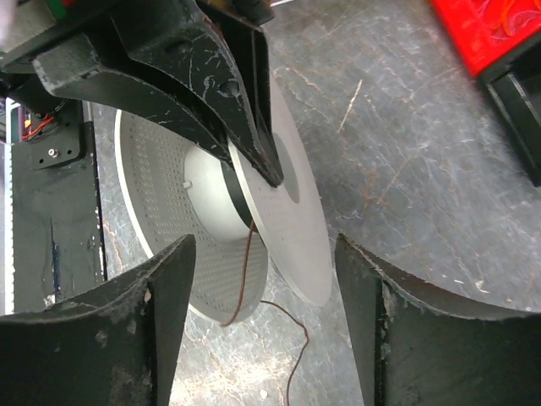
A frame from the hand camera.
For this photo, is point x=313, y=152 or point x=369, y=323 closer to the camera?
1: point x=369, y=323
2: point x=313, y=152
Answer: 1
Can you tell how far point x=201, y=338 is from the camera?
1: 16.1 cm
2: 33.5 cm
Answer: 2
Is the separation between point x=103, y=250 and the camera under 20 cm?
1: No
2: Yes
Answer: 1
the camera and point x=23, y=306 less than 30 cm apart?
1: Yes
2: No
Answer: 2
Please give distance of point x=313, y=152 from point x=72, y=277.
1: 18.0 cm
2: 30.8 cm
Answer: 2
